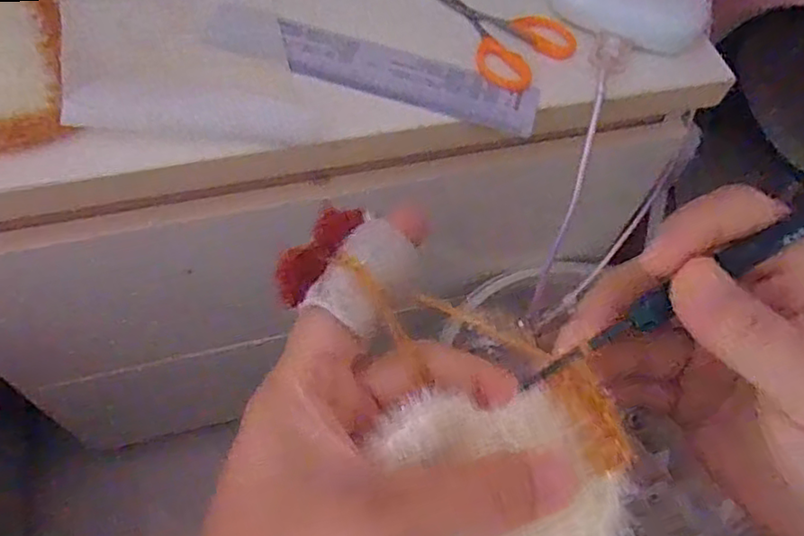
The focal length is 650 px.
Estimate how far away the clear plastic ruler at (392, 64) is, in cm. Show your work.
Edges: (207, 22), (535, 114)
Physical span ≈ 19.8 cm
Apparent span = √((535 - 207)² + (114 - 22)²) = 341 px
Distance from the camera = focal length × physical span / apparent span = 650 × 19.8 / 341 = 37.7 cm
